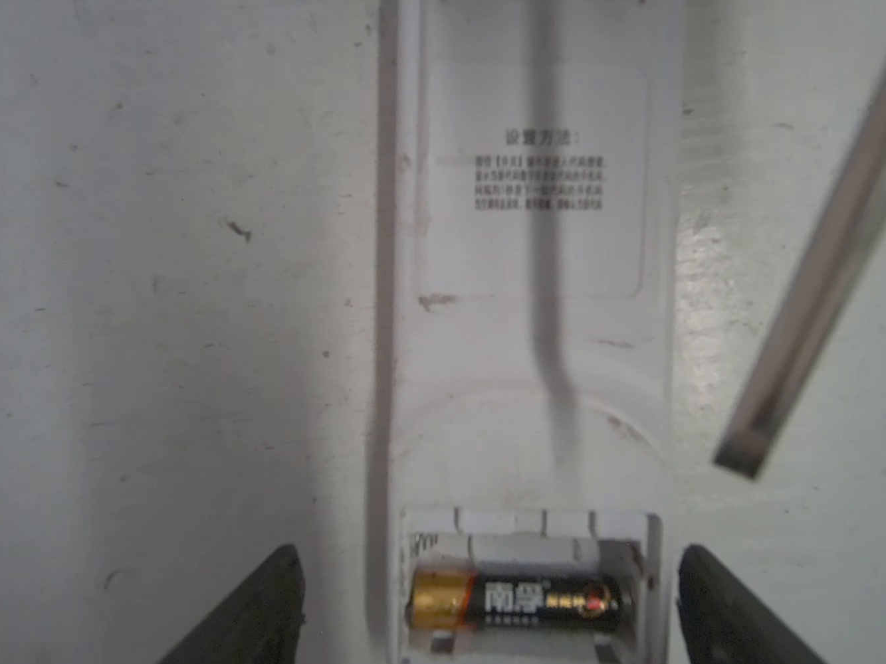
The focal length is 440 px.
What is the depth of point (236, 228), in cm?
9.9
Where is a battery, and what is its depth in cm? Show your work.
Pixel: (458, 597)
Endpoints: (410, 599), (626, 602)
Size in pixels = sqrt((626 - 410)^2 + (602 - 599)^2) = 216 px
Physical size: about 4.2 cm
Depth = focal length * physical size / size in pixels = 440 * 4.2 / 216 = 8.6 cm
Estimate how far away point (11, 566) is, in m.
0.10
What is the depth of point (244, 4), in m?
0.10
